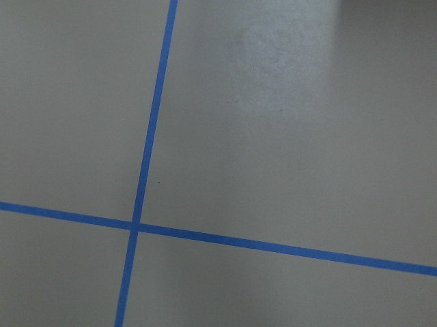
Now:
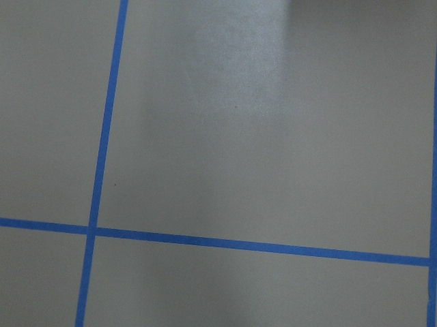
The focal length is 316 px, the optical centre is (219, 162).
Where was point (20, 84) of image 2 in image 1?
[71, 81]
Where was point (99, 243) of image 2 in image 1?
[141, 239]
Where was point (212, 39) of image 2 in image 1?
[260, 42]
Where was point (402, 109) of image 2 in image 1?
out of view
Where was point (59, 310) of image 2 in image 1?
[101, 302]
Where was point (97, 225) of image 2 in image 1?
[141, 221]
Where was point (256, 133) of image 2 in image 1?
[301, 138]
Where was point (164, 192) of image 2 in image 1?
[206, 192]
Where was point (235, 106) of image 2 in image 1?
[281, 110]
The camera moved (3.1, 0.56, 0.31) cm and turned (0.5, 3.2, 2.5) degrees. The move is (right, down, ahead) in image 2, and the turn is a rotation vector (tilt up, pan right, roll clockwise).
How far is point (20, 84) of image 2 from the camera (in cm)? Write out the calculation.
Same point in image 1: (71, 81)
Lens distortion: small
With the camera's turn undone = (71, 81) rotated by (-0.5, -3.2, -2.5) degrees = (46, 89)
Disparity in x = 46 − 20 = 26 px
Pixels from centre = 46 − 219 = -173 px
Depth = (focal length × move right − pixels from centre × move ahead) / disparity = (316 × 3.1 − (-173) × 0.31) / 26 = (979.6 − (-53.63)) / 26 = 1033.23 / 26 = 39.7 cm
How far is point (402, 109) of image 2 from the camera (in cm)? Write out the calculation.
Same point in image 1: out of view, so can't triangulate
Depth ≈ 38.9 cm
